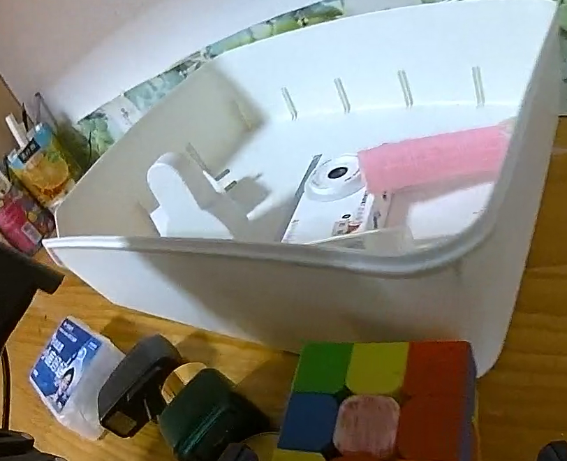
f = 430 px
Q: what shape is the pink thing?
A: long and roughly cylindrical
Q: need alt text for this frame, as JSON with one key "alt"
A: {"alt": "A white plastic bin holding a few items on a wooden surface, with a multicoloured puzzle cube in front of it"}
Q: Depth to the pink roller @ (436, 154), please. Tell me briefly.
A: Close to 22.2 centimetres.
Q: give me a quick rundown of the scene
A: A large white plastic bin sits on a wooden surface with a white object, a white printed box and a pink item inside. In front of it are a puzzle cube, some dark objects and a small blue-labelled container. Colourful packaging is visible in the background at the left.
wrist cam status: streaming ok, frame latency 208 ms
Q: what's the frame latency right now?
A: Frame latency is 208 ms.
